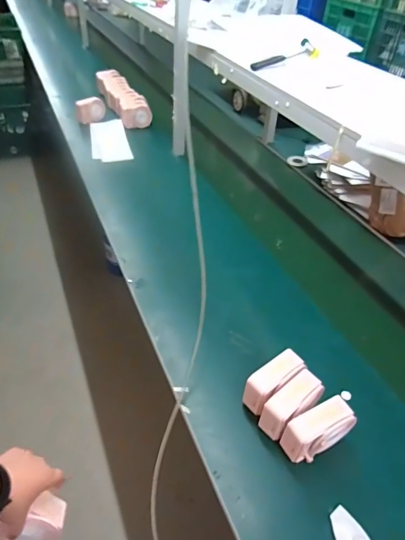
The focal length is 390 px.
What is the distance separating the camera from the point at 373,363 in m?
0.91

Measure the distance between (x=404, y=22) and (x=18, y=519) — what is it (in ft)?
7.79

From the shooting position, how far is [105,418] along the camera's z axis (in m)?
1.80

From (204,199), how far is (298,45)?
540mm

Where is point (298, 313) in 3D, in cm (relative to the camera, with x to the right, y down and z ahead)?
(25.0, 11.4, 102.1)

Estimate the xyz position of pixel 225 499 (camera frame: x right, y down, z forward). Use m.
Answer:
(0.040, 0.402, 0.688)

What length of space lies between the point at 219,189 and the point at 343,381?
809 millimetres

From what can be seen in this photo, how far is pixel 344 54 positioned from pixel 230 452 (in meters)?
1.18

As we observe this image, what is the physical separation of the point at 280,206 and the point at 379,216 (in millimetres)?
344

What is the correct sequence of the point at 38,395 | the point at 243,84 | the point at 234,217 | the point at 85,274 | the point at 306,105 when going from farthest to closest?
the point at 85,274 → the point at 38,395 → the point at 234,217 → the point at 243,84 → the point at 306,105

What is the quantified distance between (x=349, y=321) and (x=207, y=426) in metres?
0.46

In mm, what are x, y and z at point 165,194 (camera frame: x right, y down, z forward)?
(-146, -300, 1566)

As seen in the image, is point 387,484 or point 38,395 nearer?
point 387,484

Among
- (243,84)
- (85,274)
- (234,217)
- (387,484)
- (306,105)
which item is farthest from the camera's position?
(85,274)

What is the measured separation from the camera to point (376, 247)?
4.705 feet

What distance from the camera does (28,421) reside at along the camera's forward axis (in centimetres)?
157.0

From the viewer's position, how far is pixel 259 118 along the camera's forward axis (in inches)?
77.29

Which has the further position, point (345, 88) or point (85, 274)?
point (85, 274)

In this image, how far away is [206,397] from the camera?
32.96 inches

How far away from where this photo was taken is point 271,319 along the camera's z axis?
100.1cm

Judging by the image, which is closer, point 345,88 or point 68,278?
point 345,88

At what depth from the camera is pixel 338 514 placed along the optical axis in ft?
2.19

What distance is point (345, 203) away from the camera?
4.653ft
